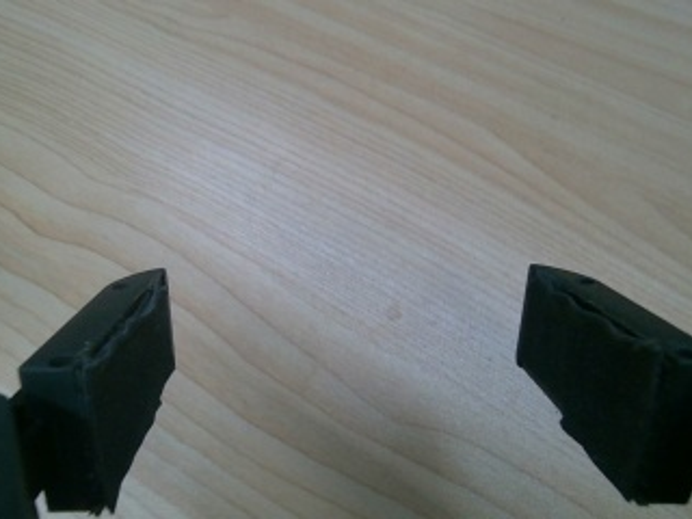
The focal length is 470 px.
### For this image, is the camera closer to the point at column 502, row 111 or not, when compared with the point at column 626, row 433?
No.

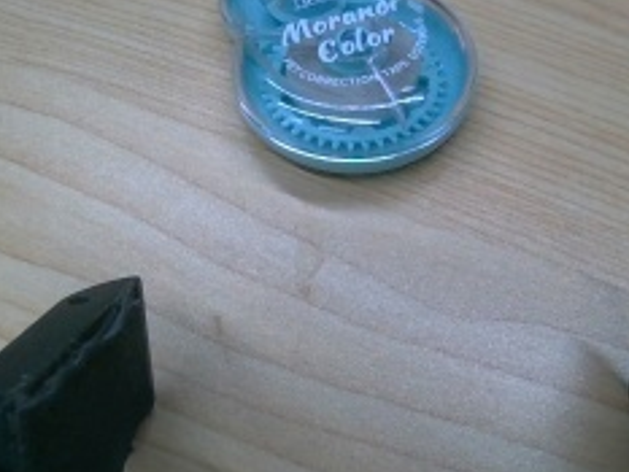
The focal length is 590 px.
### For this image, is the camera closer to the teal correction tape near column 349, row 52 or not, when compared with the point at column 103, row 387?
No.

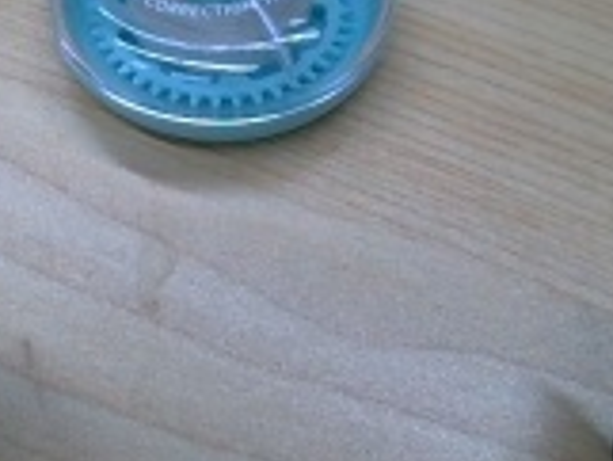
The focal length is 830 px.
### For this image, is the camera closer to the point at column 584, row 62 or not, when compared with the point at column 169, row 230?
No.

